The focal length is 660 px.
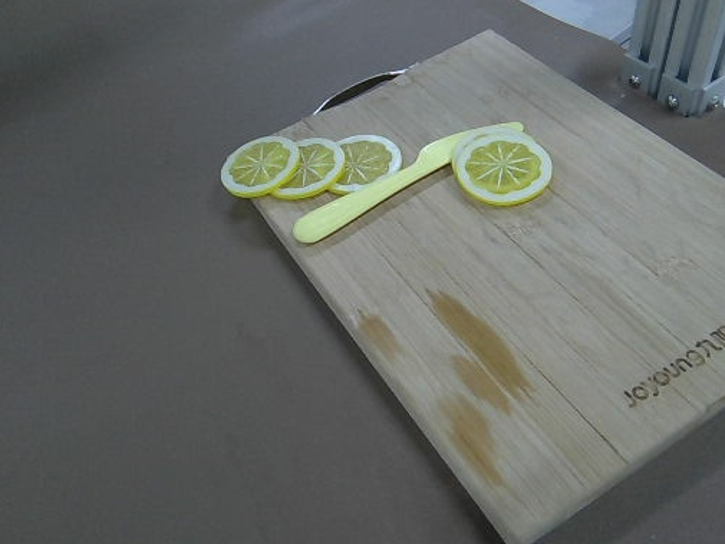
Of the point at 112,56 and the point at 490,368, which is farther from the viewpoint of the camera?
the point at 112,56

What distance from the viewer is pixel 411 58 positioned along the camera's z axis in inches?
21.93

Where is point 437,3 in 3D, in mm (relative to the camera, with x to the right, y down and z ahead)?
(67, -243, 608)

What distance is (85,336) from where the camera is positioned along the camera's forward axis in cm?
41.4

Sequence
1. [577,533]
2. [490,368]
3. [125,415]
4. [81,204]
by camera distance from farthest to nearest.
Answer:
[81,204], [125,415], [490,368], [577,533]

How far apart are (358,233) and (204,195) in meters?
0.136

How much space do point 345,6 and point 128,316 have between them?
372 millimetres

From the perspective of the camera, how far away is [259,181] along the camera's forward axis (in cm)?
44.8

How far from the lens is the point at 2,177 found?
533 millimetres

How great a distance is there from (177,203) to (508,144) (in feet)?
0.778

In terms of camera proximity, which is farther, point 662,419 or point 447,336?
point 447,336

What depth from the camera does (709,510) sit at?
295 mm

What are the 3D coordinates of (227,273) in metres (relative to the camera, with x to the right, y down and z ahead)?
(-0.088, 0.001, 0.431)

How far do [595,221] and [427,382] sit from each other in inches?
5.68

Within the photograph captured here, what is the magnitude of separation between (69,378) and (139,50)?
0.363m

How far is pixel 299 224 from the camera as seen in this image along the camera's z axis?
16.29 inches

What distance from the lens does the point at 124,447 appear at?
359 millimetres

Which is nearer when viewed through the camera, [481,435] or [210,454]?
[481,435]

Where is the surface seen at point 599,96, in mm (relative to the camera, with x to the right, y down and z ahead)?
(170, -126, 481)

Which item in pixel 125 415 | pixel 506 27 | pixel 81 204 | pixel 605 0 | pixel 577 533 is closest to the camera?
pixel 577 533

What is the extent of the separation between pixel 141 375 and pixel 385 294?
15.1 centimetres

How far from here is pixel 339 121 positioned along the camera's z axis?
1.601ft

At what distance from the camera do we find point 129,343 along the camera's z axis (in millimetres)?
404
